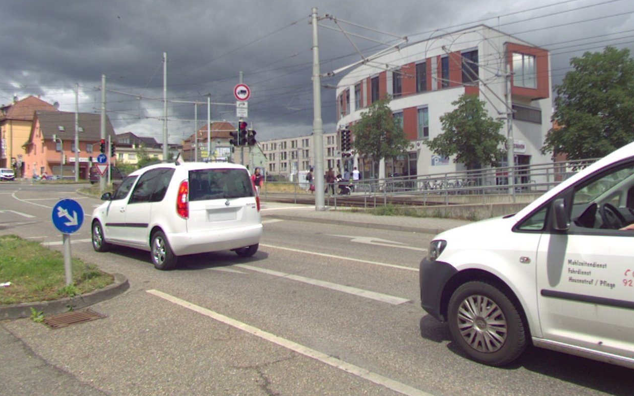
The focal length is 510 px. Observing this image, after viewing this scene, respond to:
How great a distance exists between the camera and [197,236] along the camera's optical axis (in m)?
7.53

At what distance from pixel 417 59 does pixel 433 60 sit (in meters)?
1.72

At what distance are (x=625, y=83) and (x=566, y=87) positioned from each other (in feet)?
10.3

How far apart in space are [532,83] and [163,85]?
3102 cm

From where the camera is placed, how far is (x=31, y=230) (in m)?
15.4

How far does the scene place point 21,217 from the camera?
785 inches

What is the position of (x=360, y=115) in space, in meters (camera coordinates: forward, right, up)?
(52.76, 4.59, 8.41)

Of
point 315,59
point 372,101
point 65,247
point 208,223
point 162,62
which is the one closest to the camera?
point 208,223

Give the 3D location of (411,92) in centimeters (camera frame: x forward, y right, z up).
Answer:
(4502, 858, 923)

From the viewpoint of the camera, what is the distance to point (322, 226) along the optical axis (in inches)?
532

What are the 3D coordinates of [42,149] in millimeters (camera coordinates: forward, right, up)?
(76569, -40862, 7035)

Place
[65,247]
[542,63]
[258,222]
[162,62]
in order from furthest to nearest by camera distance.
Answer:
1. [542,63]
2. [162,62]
3. [65,247]
4. [258,222]

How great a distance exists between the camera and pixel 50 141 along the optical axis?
76.3 metres

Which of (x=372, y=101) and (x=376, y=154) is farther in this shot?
(x=372, y=101)

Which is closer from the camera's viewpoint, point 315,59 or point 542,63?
point 315,59

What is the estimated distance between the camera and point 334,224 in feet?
44.4

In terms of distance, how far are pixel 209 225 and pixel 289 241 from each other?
392 centimetres

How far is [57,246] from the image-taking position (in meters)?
11.7

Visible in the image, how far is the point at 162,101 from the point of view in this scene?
40.5 m

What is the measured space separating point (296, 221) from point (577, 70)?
24033 mm

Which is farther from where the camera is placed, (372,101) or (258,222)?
(372,101)

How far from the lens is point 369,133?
42241 millimetres

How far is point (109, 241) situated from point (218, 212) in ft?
8.52
